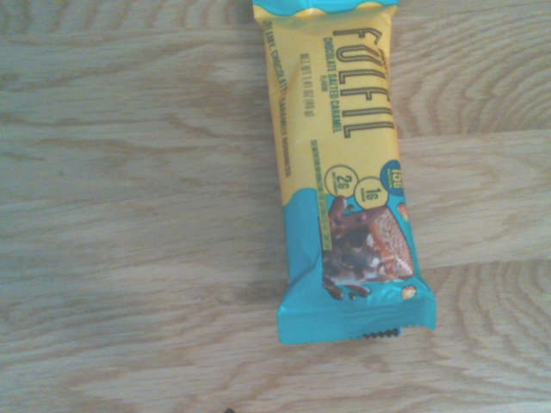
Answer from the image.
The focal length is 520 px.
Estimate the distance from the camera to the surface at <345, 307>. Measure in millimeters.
181 millimeters
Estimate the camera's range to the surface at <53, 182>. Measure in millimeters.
195 millimeters
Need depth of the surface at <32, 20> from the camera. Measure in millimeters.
205 millimeters
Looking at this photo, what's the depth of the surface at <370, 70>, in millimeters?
189 millimeters
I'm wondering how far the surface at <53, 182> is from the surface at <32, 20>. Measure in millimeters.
66 millimeters
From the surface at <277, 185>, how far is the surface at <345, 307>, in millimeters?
53 millimeters
